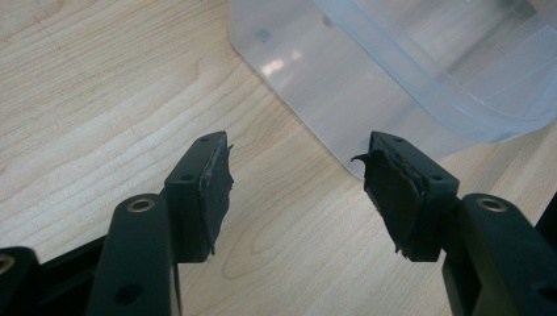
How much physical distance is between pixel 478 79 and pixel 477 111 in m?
0.18

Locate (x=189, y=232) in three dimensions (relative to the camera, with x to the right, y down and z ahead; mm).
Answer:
(-25, 21, 80)

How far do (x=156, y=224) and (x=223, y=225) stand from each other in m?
0.11

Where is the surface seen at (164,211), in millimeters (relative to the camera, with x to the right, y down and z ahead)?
(-28, 13, 71)

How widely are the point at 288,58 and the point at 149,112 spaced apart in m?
0.10

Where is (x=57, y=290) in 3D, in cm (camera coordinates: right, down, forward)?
(-4.8, 2.9, 6.2)

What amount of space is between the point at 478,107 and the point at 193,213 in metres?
0.10

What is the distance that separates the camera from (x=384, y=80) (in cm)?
14.1

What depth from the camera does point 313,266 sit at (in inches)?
6.91

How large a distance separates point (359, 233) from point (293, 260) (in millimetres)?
48

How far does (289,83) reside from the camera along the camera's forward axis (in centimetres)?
19.3

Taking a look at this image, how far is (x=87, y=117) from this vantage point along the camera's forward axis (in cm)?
18.2

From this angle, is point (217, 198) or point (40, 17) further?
point (40, 17)

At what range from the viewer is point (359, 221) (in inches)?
7.49

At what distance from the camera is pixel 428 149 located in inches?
5.74

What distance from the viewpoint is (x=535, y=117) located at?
11.1 cm

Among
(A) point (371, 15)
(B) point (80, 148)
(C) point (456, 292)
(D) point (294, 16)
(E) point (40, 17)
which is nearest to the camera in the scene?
(C) point (456, 292)

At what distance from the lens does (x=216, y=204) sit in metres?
0.09

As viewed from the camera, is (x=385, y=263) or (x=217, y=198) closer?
(x=217, y=198)

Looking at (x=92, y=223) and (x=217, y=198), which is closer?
(x=217, y=198)

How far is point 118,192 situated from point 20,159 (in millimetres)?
60

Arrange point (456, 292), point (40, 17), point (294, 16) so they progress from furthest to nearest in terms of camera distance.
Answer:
point (40, 17) > point (294, 16) > point (456, 292)

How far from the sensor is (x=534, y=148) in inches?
9.45
